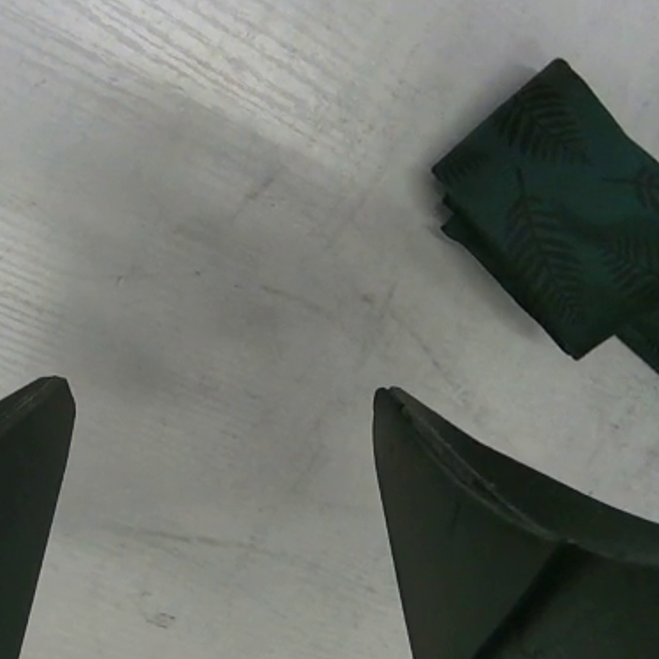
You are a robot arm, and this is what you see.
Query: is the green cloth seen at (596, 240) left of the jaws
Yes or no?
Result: No
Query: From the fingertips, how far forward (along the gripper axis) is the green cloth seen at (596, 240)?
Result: 5.5 centimetres
